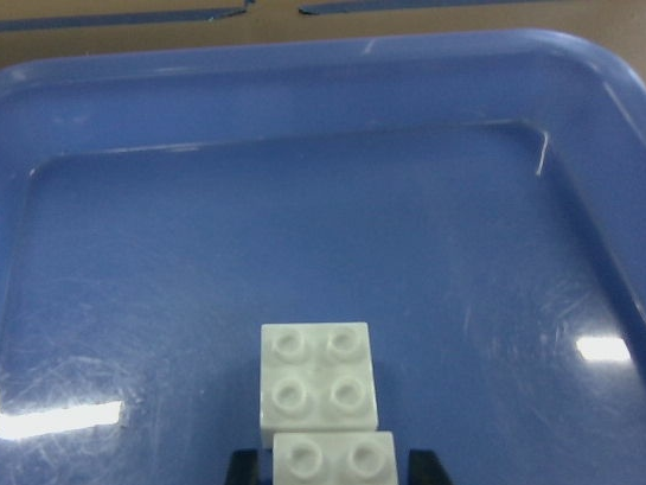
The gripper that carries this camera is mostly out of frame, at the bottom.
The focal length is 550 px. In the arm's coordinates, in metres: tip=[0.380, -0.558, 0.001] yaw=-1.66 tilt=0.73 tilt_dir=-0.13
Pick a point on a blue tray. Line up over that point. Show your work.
Blue tray: at (456, 192)
Where the gripper would land: (332, 483)
Gap right in the picture ≈ 0.055 m
Gap up in the picture ≈ 0.110 m
Picture right, in the arm's axes = (cos(yaw), sin(yaw)) = (cos(-1.66), sin(-1.66)) = (-0.089, -0.996)
Picture up, in the arm's axes = (-sin(yaw), cos(yaw)) = (0.996, -0.089)
Move = gap right · picture right + gap up · picture up = 0.055 · (-0.089, -0.996) + 0.110 · (0.996, -0.089) = (0.105, -0.065) m
New position = tip + move = (0.380, -0.558) + (0.105, -0.065) = (0.485, -0.623) m
Distance to move = √(0.105² + (-0.065)²) = 0.123 m
Lined up before the move (within 0.02 m)? 0.123 ≥ 0.02, so no
